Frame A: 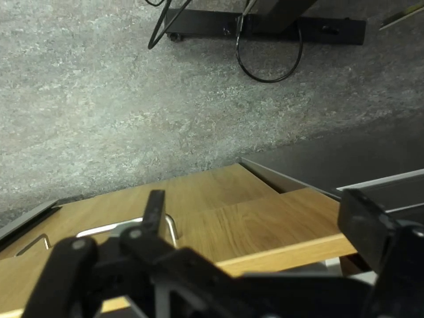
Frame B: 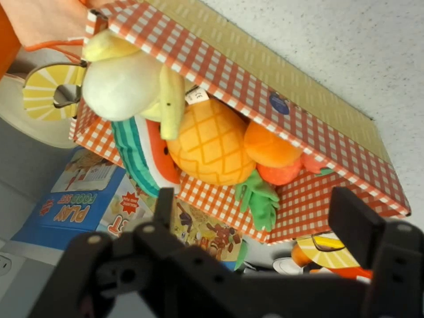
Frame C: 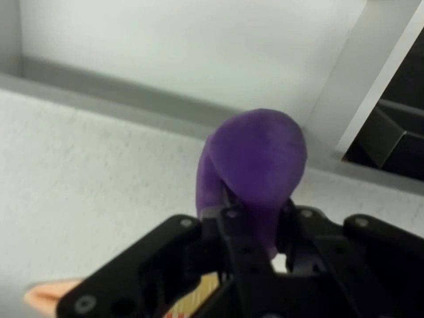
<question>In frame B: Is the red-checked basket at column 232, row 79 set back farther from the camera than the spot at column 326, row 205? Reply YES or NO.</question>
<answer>NO</answer>
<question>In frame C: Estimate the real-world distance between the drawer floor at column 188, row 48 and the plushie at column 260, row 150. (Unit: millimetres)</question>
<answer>275 mm</answer>
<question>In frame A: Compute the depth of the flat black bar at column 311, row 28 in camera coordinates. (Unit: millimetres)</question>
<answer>1003 mm</answer>
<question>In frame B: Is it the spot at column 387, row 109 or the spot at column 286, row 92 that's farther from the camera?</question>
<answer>The spot at column 387, row 109</answer>
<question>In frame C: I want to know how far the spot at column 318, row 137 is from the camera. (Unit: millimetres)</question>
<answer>384 mm</answer>
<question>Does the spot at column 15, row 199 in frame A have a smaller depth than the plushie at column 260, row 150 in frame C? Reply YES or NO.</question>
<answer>NO</answer>
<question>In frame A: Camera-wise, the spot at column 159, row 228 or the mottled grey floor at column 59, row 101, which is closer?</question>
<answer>The spot at column 159, row 228</answer>
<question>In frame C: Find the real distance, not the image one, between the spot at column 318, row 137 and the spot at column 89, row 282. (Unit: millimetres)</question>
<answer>339 mm</answer>
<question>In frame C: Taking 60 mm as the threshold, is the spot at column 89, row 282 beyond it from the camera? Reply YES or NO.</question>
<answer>YES</answer>
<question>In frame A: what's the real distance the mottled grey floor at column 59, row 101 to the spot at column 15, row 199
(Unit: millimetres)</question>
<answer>361 mm</answer>
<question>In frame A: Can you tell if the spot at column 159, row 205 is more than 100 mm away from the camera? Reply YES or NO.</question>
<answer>YES</answer>
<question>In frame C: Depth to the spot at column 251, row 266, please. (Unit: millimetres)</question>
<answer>92 mm</answer>
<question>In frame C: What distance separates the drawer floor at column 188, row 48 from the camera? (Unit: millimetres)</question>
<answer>377 mm</answer>
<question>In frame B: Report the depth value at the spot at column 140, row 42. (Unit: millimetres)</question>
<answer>192 mm</answer>
